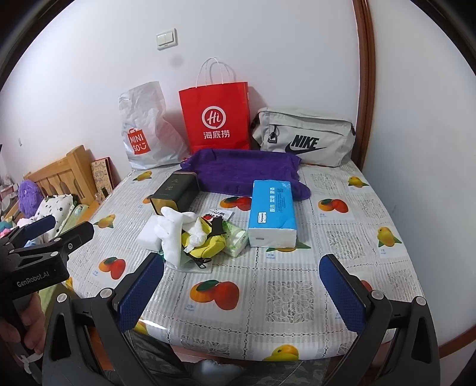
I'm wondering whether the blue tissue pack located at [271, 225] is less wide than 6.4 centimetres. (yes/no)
no
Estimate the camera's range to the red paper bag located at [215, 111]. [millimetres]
566 millimetres
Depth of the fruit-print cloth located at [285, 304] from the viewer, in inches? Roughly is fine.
10 inches
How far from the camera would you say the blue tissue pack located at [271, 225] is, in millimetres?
317 millimetres
